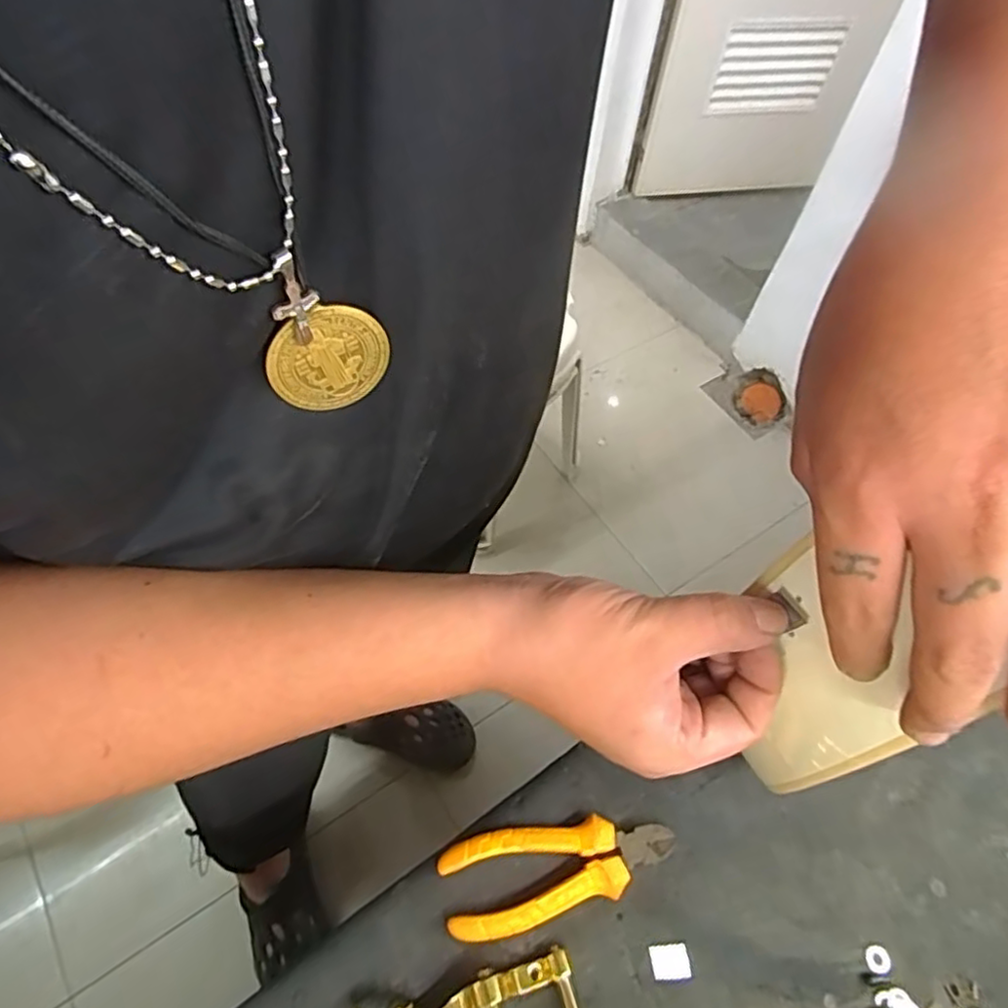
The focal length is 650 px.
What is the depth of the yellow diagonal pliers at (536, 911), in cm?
43.5
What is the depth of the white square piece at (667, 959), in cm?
41.7
